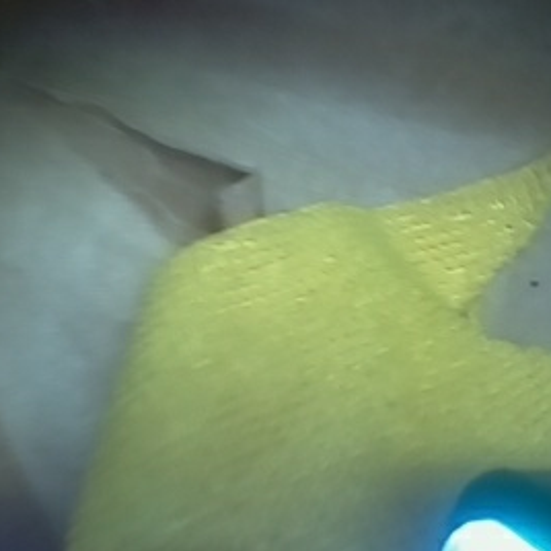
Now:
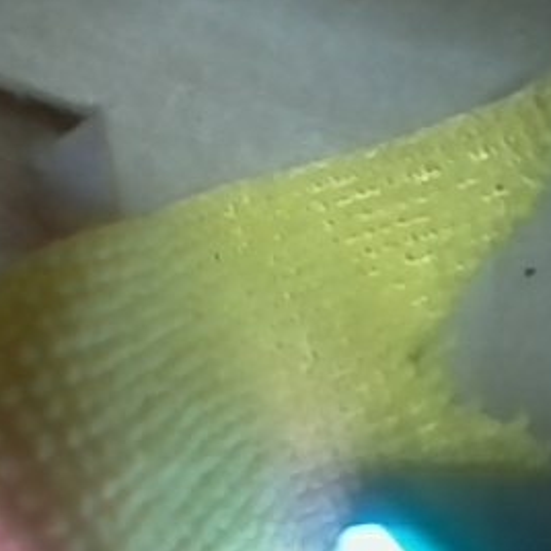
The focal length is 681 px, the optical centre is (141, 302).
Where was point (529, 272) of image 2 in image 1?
[534, 283]
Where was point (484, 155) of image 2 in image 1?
[500, 205]
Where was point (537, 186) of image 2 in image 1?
[533, 227]
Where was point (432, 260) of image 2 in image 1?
[463, 271]
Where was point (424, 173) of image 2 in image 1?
[460, 215]
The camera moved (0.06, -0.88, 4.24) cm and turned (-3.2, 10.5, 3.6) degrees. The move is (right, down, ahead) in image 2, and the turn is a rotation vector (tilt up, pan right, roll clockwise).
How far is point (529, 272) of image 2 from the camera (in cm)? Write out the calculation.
Same point in image 1: (534, 283)
Lens distortion: too large to triangulate
Depth ≈ 7.0 cm
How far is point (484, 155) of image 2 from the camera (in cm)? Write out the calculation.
Same point in image 1: (500, 205)
Lens distortion: too large to triangulate
Depth ≈ 6.6 cm
